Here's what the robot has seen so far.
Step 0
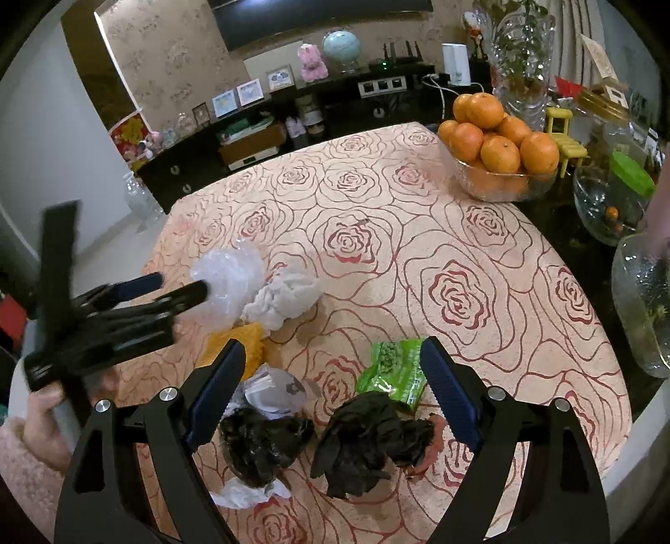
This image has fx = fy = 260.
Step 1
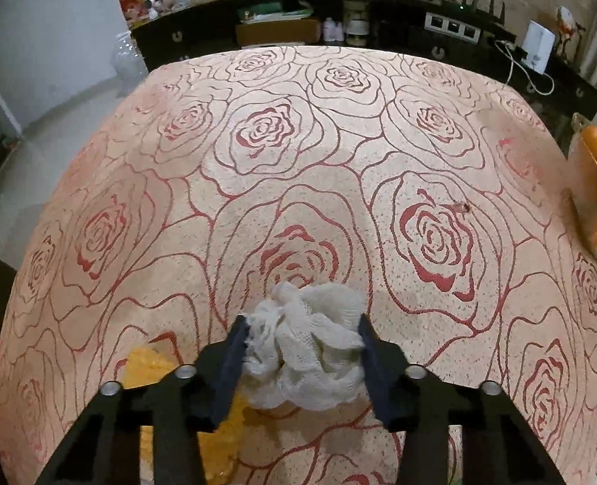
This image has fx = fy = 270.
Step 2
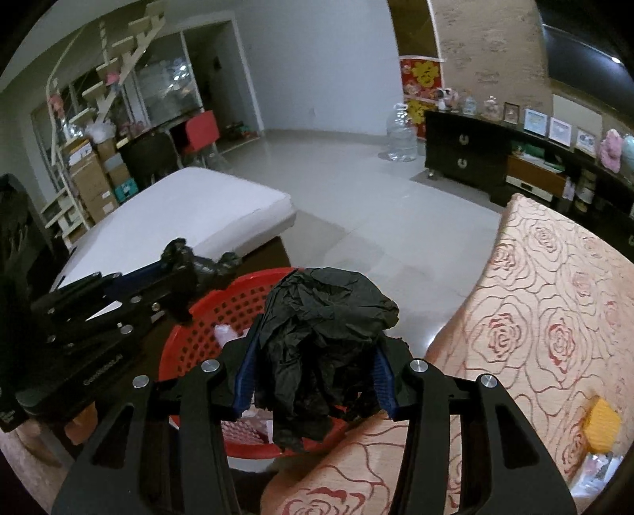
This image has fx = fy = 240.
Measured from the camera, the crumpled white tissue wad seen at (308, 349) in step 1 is 9.9 centimetres away.
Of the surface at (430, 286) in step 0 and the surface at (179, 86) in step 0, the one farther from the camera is the surface at (179, 86) in step 0.
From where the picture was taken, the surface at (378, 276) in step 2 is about 85.7 centimetres away.
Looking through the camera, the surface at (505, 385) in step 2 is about 17.1 centimetres away.
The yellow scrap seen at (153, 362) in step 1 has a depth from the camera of 11.0 centimetres.
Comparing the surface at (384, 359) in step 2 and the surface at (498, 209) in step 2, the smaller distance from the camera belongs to the surface at (384, 359) in step 2.
